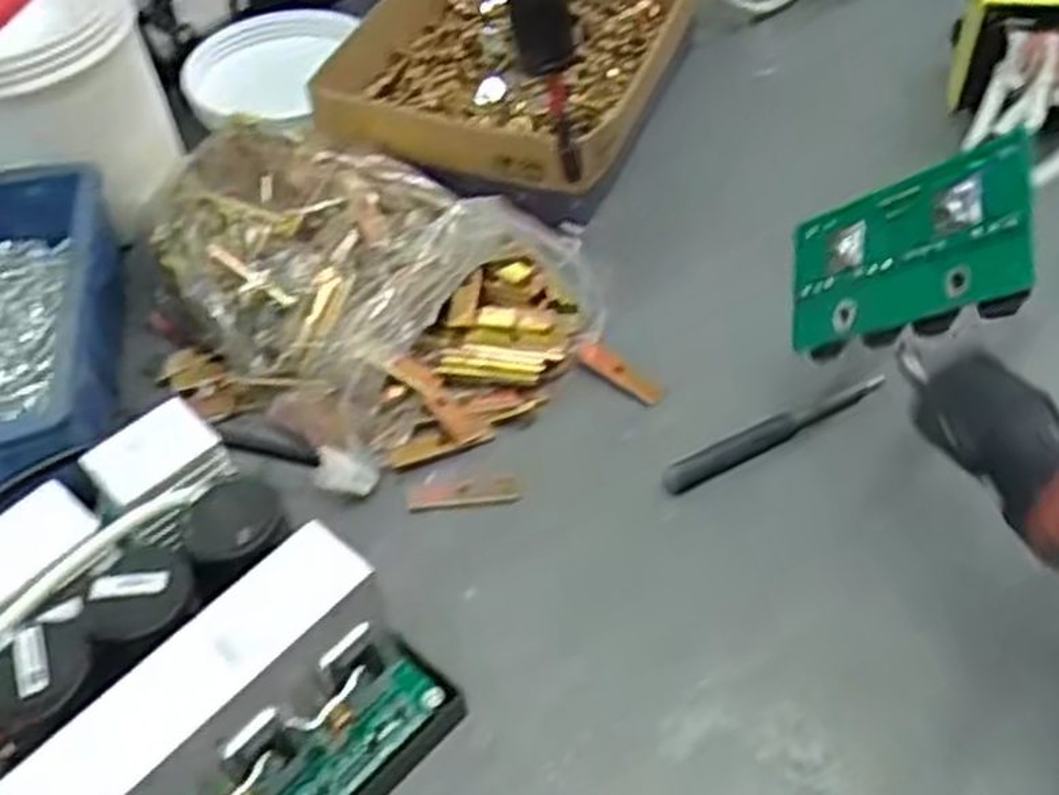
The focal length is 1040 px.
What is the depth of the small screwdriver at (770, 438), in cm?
36.6
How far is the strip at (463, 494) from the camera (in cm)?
35.9
